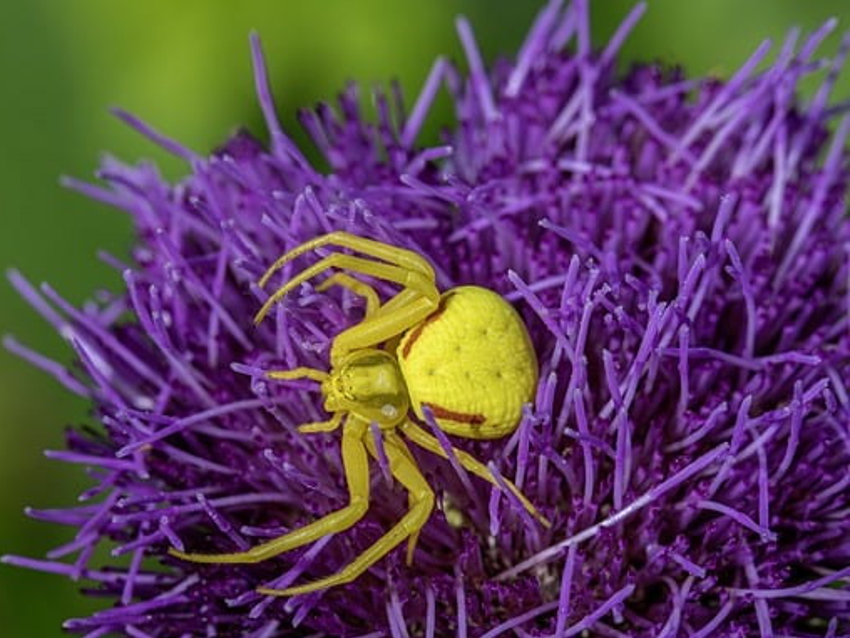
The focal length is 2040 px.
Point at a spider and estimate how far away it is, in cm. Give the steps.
Location: (400, 382)
Endpoints: (327, 586), (430, 268)
Apparent size = √((430 - 327)² + (586 - 268)²) = 334 px
Actual size ≈ 1.6 cm
Distance = focal length · actual size / apparent size = 2040 · 1.6 / 334 = 9.8 cm
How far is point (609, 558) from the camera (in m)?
0.097
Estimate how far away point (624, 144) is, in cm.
11.4
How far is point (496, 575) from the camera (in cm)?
9.9
